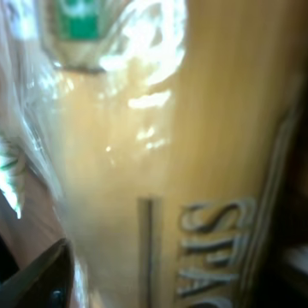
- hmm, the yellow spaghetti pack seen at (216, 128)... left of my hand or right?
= right
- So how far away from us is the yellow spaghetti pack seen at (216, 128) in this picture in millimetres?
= 60
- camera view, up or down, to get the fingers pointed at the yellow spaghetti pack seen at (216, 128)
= up
